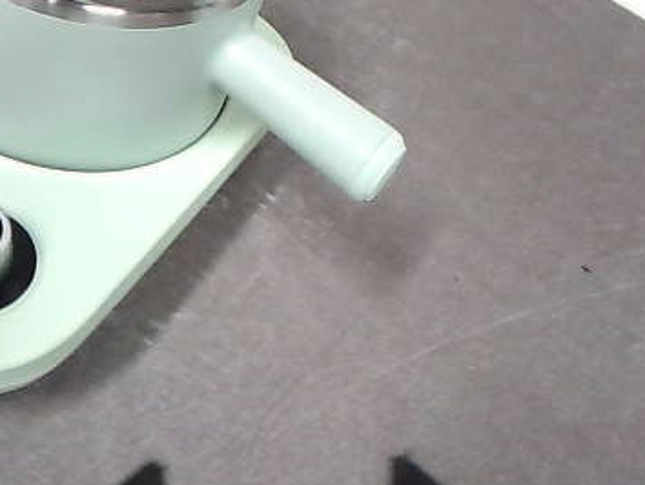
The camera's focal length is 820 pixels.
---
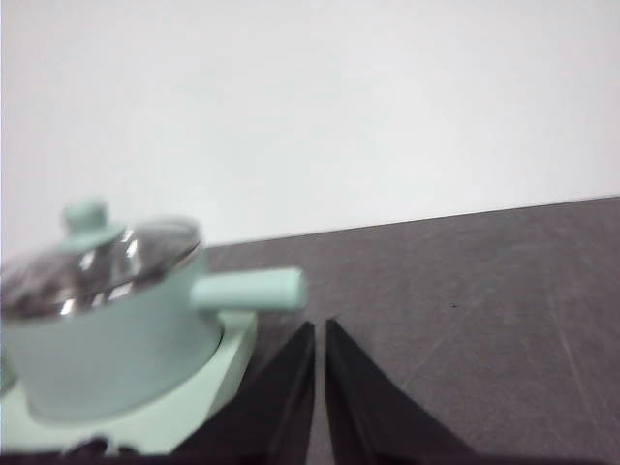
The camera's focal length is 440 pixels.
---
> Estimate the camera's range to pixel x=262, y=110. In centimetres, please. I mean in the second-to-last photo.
From where the picture was taken, pixel x=262, y=110 is about 33.1cm away.
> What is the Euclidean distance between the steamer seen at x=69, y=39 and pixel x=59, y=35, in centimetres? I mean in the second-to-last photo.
distance from the steamer seen at x=69, y=39 to pixel x=59, y=35 is roughly 0.4cm
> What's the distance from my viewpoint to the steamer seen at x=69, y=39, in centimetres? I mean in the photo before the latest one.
The steamer seen at x=69, y=39 appears at a camera distance of 28.7cm.
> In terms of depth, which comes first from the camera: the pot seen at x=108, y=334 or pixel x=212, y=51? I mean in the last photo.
Between the pot seen at x=108, y=334 and pixel x=212, y=51, the one that comes first in depth is the pot seen at x=108, y=334.
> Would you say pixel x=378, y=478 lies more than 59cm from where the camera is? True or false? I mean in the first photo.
false
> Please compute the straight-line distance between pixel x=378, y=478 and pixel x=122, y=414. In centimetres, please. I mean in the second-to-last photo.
The real-world distance between pixel x=378, y=478 and pixel x=122, y=414 is approximately 11.9cm.
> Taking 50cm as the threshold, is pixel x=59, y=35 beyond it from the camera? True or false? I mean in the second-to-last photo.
false
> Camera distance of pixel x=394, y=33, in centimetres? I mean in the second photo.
The depth of pixel x=394, y=33 is 65.2cm.
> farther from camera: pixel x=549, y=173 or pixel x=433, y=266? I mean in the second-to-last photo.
Of pixel x=549, y=173 and pixel x=433, y=266, the one with the larger depth is pixel x=549, y=173.
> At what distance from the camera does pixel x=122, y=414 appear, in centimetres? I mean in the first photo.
The photo places pixel x=122, y=414 at a depth of 34.7cm.
